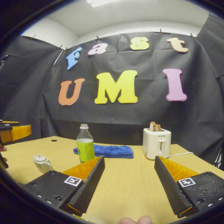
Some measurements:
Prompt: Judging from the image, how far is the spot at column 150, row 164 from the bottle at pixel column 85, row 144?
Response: 30.4cm

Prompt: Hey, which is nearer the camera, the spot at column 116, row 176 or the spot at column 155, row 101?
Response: the spot at column 116, row 176

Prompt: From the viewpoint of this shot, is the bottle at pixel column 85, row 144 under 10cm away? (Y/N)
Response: N

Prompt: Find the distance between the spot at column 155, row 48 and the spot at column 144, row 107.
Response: 74.2cm

